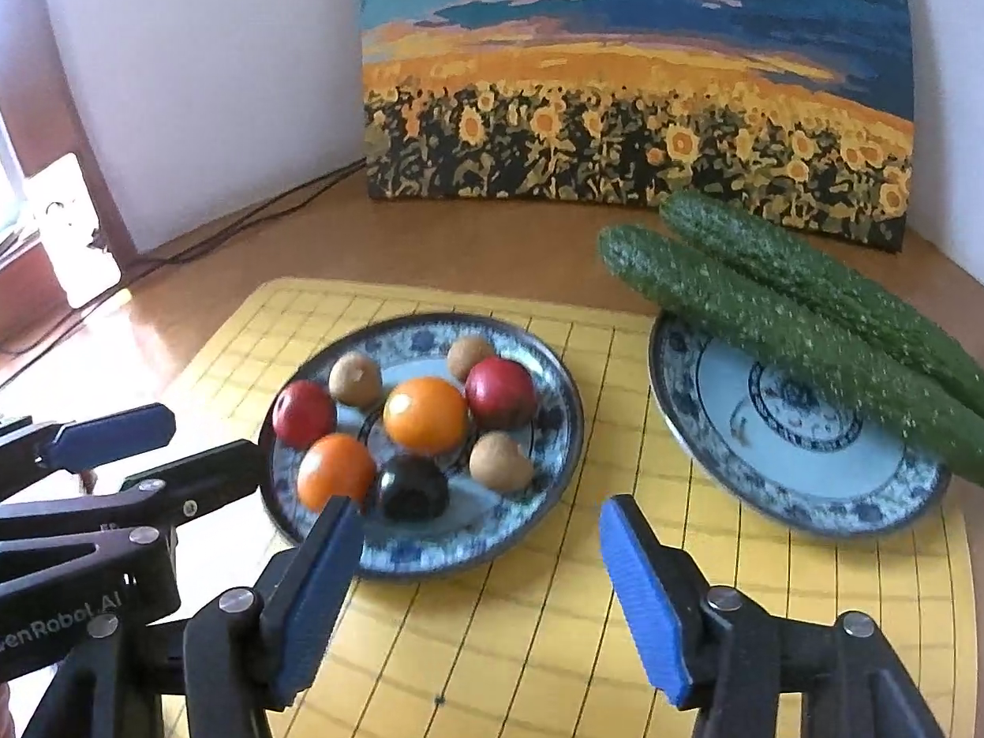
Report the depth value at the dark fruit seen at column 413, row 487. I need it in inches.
6.8 in.

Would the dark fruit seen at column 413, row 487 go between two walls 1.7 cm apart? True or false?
False.

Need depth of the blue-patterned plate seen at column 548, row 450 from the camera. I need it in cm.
20.0 cm.

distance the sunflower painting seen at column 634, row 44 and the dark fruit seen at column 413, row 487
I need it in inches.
13.9 in.

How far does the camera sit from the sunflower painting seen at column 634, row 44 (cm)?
29.9 cm.

